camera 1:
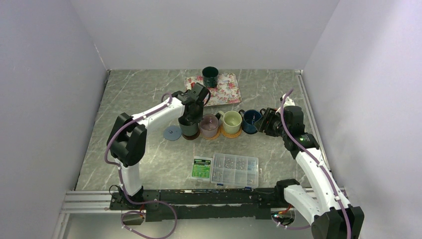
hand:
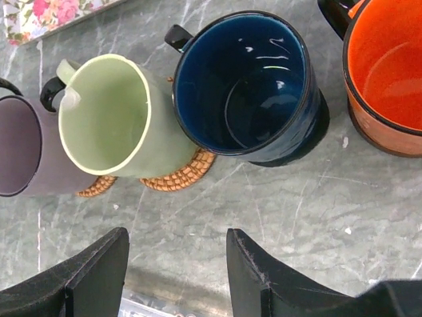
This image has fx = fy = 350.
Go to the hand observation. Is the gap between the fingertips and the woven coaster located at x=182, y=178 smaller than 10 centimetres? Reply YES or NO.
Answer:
NO
